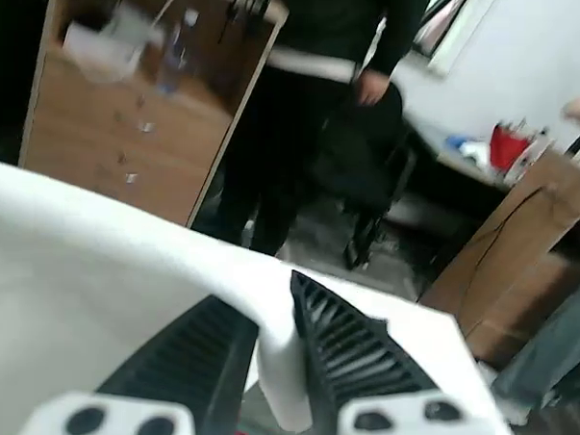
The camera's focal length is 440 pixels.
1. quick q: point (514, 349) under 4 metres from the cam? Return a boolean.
true
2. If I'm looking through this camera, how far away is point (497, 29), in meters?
2.20
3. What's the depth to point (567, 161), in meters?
1.53
